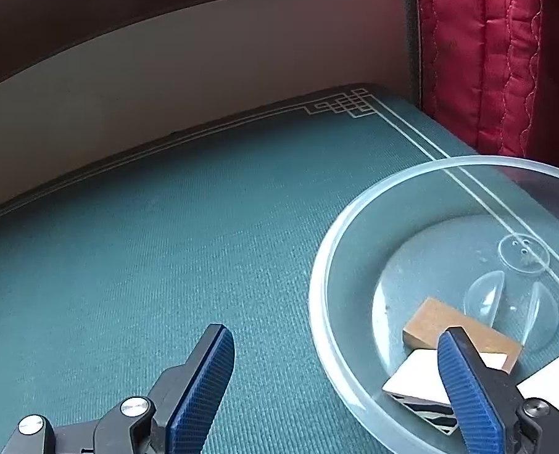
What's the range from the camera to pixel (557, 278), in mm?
Roughly 192 mm.
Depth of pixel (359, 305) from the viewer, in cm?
Roughly 20.8 cm.
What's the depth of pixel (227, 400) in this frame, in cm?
Roughly 18.5 cm.
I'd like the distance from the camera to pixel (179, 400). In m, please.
Roughly 0.079 m.
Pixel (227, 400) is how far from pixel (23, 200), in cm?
Roughly 41.1 cm.
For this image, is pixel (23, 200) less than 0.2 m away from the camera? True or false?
False.
